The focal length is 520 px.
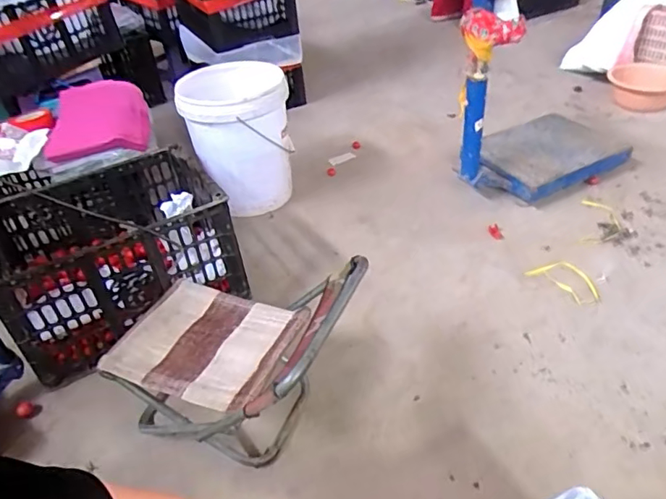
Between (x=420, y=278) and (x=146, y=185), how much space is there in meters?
0.74

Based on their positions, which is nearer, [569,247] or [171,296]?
[171,296]

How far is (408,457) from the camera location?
3.000ft

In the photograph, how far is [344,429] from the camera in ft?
3.10

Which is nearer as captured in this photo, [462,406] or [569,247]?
[462,406]

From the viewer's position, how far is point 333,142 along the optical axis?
187.9cm

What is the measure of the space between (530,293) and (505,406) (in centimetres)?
30.5

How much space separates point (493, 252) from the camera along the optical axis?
1.31 meters

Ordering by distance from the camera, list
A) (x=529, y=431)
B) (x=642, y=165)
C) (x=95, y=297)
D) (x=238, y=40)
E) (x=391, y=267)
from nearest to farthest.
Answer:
1. (x=529, y=431)
2. (x=95, y=297)
3. (x=391, y=267)
4. (x=642, y=165)
5. (x=238, y=40)

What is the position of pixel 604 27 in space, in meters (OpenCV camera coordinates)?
(1.061, -0.868, 2.021)

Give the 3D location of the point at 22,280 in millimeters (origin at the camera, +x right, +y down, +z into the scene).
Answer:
(-551, 55, 917)

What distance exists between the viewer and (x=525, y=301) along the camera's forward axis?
1164 mm

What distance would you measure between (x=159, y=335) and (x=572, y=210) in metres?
1.13

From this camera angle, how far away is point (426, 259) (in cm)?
129.5

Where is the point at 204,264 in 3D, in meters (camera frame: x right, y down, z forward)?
(-0.288, 0.033, 1.156)

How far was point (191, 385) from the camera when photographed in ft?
2.73

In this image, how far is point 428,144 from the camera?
174.1 centimetres

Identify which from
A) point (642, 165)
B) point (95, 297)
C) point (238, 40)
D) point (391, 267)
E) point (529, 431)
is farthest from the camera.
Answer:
point (238, 40)

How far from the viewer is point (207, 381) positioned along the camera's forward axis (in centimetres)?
83.7

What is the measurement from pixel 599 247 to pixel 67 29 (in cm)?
157.9

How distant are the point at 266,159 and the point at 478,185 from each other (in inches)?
24.17

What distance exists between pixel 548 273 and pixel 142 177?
40.57 inches
